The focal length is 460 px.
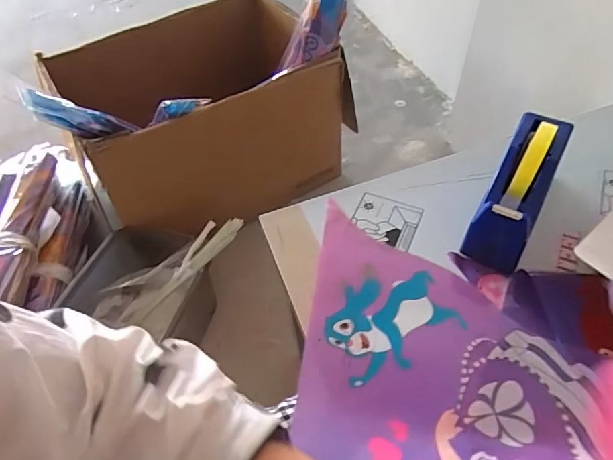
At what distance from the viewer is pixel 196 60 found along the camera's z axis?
52.58 inches

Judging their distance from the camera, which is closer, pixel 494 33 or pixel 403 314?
pixel 403 314

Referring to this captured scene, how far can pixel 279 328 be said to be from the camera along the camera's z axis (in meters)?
1.055

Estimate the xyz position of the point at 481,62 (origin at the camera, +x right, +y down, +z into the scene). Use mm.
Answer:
(517, -495, 1353)

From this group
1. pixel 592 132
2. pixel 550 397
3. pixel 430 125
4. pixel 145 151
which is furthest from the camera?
pixel 430 125

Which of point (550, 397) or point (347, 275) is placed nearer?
point (550, 397)

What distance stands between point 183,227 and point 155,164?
0.168 meters

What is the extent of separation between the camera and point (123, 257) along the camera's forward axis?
3.284ft

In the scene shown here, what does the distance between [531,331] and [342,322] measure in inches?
8.55

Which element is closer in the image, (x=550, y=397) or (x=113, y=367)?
(x=113, y=367)

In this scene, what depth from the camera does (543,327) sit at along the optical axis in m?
0.529

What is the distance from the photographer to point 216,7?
122.0 cm

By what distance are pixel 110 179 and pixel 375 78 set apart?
103.0 centimetres

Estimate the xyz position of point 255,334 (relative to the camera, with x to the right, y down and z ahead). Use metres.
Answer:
(-0.117, 0.241, 1.060)

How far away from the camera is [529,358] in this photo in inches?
20.11

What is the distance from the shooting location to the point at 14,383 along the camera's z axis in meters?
0.221

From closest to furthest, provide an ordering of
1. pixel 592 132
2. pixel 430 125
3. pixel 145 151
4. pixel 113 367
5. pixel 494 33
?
pixel 113 367 → pixel 592 132 → pixel 145 151 → pixel 494 33 → pixel 430 125

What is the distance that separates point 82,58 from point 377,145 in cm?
92.8

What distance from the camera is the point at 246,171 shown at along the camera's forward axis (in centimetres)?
95.8

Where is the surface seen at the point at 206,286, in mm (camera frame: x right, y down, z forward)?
(-208, 118, 958)

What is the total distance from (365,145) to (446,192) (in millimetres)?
784

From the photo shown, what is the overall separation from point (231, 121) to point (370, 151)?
0.586m

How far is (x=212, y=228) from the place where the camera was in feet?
3.047
